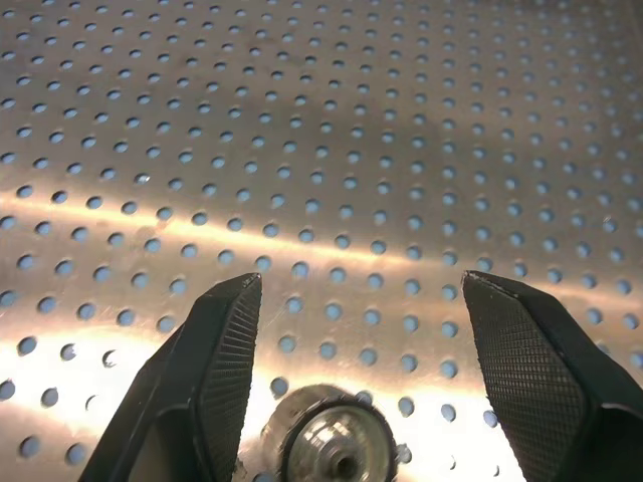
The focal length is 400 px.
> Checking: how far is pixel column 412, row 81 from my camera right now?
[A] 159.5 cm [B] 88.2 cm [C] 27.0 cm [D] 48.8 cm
[C] 27.0 cm
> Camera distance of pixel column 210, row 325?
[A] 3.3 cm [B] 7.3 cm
[B] 7.3 cm
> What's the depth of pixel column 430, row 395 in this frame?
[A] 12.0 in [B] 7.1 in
[B] 7.1 in
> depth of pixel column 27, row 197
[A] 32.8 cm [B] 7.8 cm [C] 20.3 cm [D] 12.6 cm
[C] 20.3 cm
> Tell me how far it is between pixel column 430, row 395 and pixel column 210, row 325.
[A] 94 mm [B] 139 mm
[B] 139 mm
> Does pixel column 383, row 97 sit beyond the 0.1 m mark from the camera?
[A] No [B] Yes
[B] Yes
